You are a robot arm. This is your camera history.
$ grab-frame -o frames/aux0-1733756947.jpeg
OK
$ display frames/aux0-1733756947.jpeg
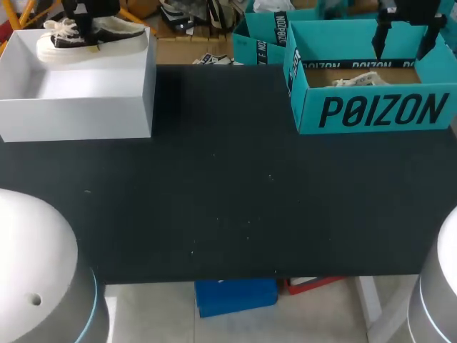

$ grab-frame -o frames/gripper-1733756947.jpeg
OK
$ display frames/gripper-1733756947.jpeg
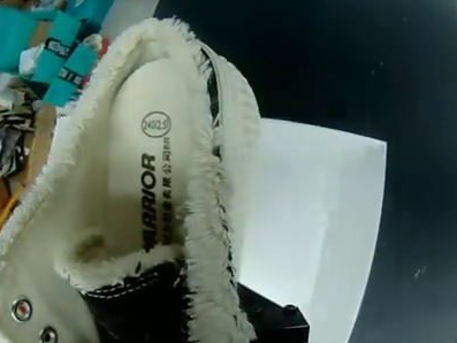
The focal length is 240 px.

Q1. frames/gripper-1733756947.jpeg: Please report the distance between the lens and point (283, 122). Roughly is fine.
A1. Looks like 17 centimeters.

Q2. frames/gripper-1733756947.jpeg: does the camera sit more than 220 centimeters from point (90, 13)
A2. No.

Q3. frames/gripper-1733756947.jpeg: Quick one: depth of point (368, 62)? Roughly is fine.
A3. I'd estimate 30 centimeters.

